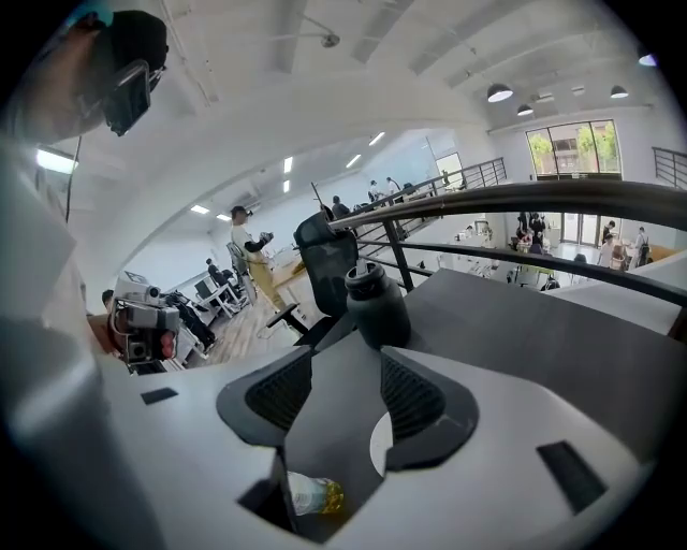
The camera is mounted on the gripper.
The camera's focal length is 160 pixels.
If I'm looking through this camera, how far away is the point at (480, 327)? 11.9 in
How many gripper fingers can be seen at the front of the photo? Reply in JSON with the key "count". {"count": 2}
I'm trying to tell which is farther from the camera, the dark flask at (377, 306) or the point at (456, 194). the point at (456, 194)
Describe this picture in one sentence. A wide, fisheye view past two black gripper fingers shows a dark table with a dark bottle-like container on it, next to a railing on an upper level that overlooks a bright white open space with people in it.
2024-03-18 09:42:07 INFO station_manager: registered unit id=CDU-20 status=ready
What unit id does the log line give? The unit id is CDU-20.
